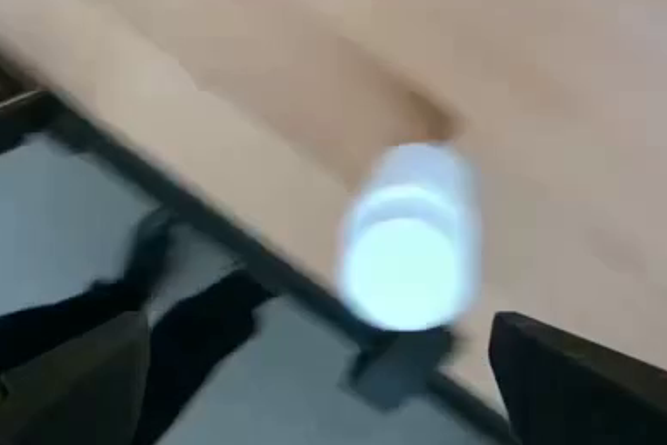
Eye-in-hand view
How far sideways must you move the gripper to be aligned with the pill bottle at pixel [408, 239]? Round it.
3cm right
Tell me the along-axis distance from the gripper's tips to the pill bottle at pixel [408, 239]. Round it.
4cm
